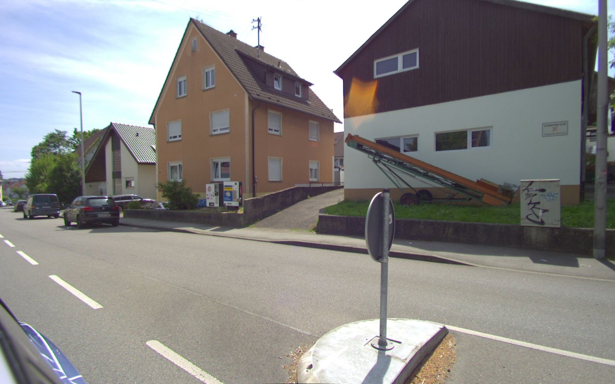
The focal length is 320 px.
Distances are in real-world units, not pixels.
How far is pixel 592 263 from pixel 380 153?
6.97m

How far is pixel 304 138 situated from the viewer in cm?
2207

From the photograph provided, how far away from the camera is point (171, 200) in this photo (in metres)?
18.6

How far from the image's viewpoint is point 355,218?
989 cm

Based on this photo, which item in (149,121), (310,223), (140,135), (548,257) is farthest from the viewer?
(140,135)

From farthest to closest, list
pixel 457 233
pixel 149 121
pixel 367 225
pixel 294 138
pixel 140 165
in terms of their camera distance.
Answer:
1. pixel 140 165
2. pixel 149 121
3. pixel 294 138
4. pixel 367 225
5. pixel 457 233

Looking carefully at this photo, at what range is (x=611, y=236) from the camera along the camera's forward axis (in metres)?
6.23

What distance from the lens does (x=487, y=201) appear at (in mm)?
9742

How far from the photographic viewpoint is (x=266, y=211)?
567 inches

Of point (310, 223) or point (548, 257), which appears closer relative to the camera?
point (548, 257)

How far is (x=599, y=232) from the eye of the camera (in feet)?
20.5

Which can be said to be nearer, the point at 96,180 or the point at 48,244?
the point at 48,244

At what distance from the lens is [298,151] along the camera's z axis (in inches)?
849

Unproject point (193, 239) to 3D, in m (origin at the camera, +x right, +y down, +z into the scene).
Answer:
(-3.86, 1.66, 11.31)

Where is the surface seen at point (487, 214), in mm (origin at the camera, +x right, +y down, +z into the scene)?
(5035, 618, 8694)

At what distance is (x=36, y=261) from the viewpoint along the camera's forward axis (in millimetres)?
7601

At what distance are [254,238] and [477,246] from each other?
21.6 feet

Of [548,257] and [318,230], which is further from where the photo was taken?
[318,230]

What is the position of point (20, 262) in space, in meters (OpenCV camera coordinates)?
(-6.68, 1.65, 7.55)

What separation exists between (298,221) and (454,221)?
6.30 m

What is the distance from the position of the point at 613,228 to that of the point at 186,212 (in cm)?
1541

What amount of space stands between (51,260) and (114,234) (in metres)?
6.05

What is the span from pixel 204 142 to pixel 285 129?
5.24 metres
